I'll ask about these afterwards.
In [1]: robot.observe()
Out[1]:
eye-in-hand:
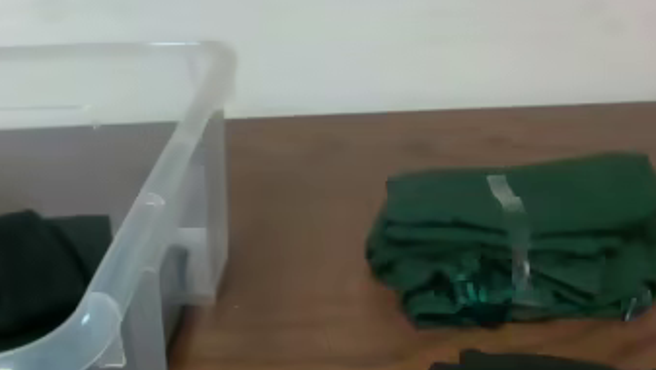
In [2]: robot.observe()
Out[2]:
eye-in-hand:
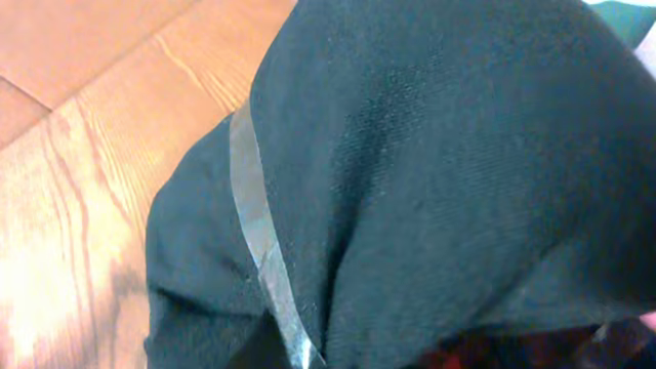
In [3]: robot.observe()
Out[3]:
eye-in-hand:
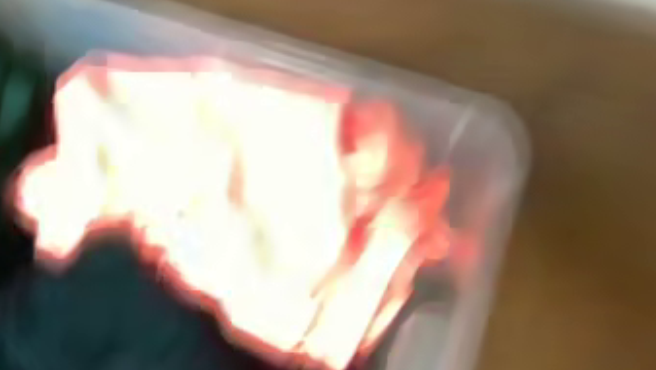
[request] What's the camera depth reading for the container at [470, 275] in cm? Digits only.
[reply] 30.9
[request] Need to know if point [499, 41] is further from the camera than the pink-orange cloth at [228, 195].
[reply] yes
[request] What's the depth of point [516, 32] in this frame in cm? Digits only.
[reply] 50.8
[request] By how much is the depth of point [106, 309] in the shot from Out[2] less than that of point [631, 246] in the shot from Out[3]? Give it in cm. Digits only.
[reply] 9.1
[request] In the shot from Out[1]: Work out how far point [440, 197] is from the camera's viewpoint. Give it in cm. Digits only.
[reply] 38.1
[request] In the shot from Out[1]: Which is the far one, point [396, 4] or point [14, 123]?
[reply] point [396, 4]
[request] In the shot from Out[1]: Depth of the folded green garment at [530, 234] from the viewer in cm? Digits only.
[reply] 34.8
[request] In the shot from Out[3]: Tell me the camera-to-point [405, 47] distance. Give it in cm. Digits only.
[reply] 50.1
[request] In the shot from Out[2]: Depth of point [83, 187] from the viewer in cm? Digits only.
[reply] 48.1
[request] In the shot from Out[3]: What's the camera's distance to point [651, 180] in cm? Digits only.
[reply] 46.1
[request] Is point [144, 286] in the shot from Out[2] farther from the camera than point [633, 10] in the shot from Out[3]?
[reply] no
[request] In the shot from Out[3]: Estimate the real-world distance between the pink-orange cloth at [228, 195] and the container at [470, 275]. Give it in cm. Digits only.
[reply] 12.5
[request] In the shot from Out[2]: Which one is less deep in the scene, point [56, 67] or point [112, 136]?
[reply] point [112, 136]
